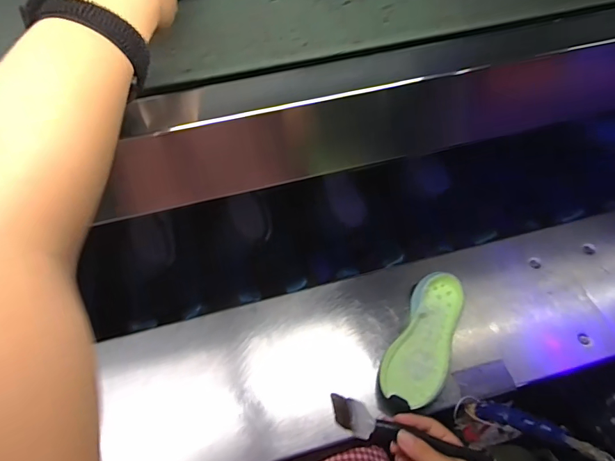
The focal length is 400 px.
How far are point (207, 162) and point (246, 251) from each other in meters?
0.18

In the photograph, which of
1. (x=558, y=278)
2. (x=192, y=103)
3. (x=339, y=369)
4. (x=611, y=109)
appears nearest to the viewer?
(x=192, y=103)

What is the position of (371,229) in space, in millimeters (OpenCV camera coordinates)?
(126, -1, 800)

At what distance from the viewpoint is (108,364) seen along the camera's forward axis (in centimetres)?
59.1

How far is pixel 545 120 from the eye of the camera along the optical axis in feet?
2.83

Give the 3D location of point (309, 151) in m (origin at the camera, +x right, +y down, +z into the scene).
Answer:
(0.004, -0.149, 0.769)

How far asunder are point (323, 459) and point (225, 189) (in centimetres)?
49.8

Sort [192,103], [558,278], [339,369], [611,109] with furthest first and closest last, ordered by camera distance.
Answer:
[611,109] > [558,278] > [339,369] > [192,103]

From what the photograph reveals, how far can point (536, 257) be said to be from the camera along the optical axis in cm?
73.3

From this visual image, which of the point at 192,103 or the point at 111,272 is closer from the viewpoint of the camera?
the point at 192,103

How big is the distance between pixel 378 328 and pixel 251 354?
21.1 cm

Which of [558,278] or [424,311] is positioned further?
[558,278]

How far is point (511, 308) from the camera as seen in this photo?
683 millimetres

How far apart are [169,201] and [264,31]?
441 millimetres

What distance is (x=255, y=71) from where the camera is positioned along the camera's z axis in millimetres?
352

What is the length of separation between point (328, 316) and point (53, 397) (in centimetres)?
55.0

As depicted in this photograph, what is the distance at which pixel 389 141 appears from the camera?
0.81 meters

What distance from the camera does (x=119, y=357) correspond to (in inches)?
23.69

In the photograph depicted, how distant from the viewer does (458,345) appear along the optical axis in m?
0.64

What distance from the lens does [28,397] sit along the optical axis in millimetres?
140

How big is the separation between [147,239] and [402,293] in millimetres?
473

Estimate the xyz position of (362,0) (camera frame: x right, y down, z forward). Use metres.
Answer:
(0.053, -0.227, 0.403)

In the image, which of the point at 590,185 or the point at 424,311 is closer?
the point at 424,311
